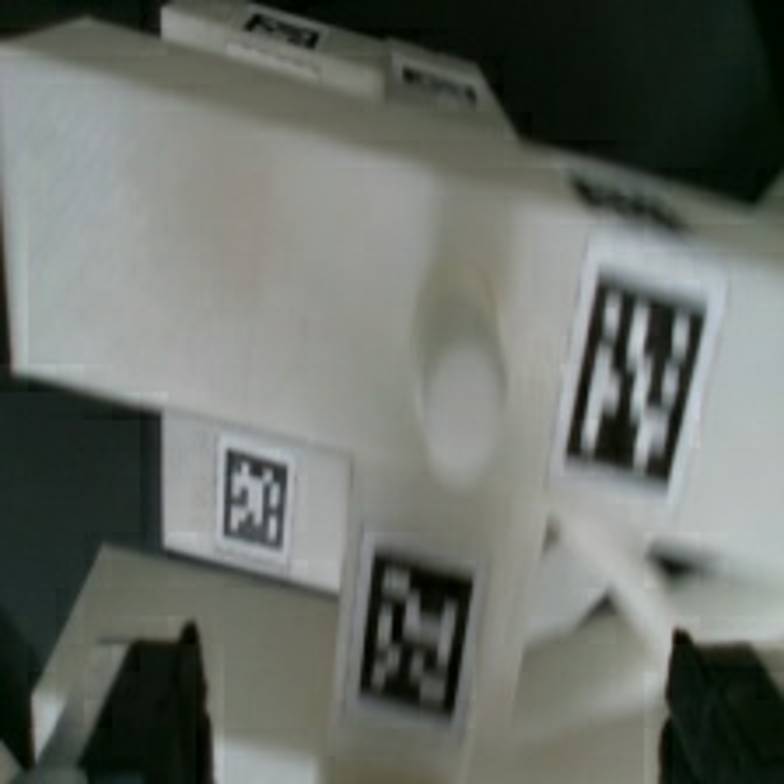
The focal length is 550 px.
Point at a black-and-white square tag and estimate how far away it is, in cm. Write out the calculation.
Pixel: (253, 484)
Opposite edges: (218, 500), (292, 500)
Span in the image = 292 - 218 = 74 px
Physical span ~ 2.4 cm
Depth = focal length * physical span / span in the image = 550 * 2.4 / 74 = 17.8 cm
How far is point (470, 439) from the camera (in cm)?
8.1
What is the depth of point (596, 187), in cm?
10.5
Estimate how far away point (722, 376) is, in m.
0.10
